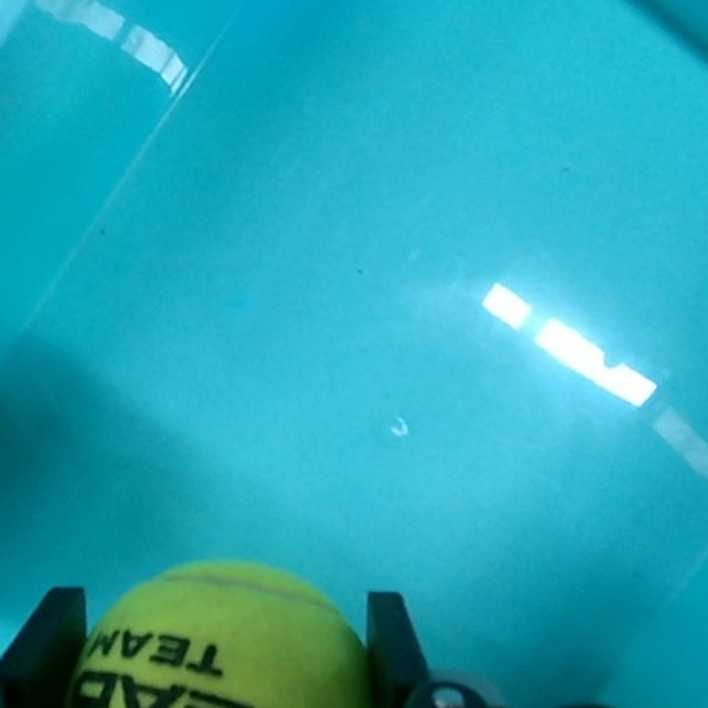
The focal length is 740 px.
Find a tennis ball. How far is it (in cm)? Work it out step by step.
Pixel: (217, 691)
Edges: (71, 687), (368, 687)
Apparent span = 368 - 71 = 297 px
Real span: about 5.3 cm
Distance = focal length * real span / apparent span = 740 * 5.3 / 297 = 13.2 cm
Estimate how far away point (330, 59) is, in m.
0.218
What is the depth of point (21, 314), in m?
0.217
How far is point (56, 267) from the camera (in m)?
0.218
